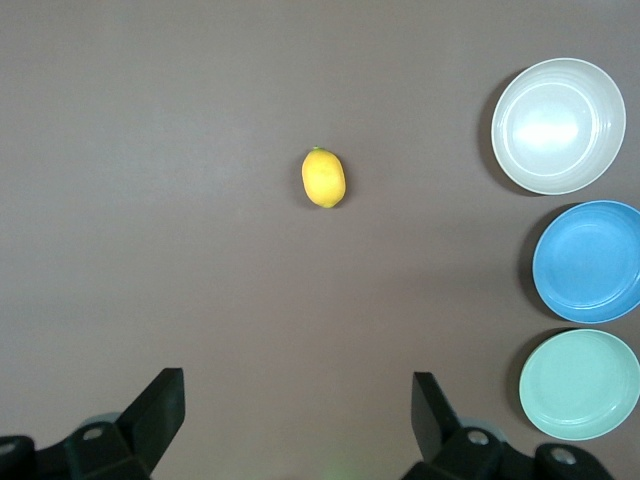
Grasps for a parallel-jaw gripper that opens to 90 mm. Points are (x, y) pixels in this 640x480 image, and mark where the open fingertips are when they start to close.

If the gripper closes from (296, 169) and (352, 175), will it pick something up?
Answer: Yes

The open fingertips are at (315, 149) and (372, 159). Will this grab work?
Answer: No

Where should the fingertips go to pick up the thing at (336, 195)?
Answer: [[297, 177], [351, 177]]

